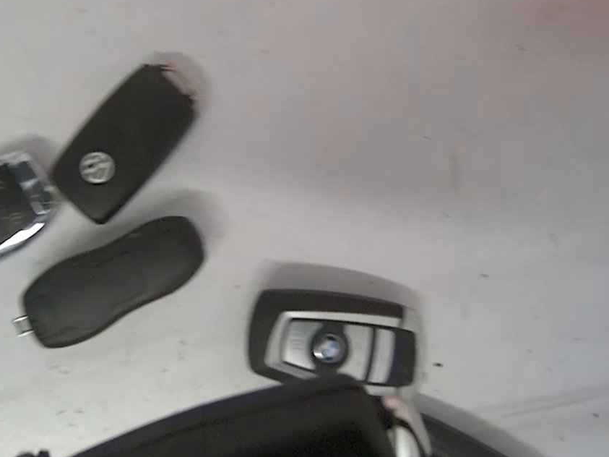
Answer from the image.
Say the depth of the VW key at (124, 155). Tell me briefly.
Looks like 19 centimetres.
What's the depth to the BMW fob at (337, 346)? Answer in a sentence.
Its depth is about 20 centimetres.
For the surface at (277, 88) and the smooth black fob at (115, 281), whose distance to the camera is larger? Answer in a sentence.
The surface at (277, 88) lies farther out.
What's the distance from my viewpoint to the surface at (443, 90)? Tell me briefly.
Depth: 23 centimetres.
in the picture how much farther away the surface at (552, 329) is than the surface at (32, 330)
Answer in a sentence.
My estimate is 6 centimetres.
Give the depth of the surface at (366, 80) relative to the camera. Tell me briefly.
Approximately 22 centimetres.
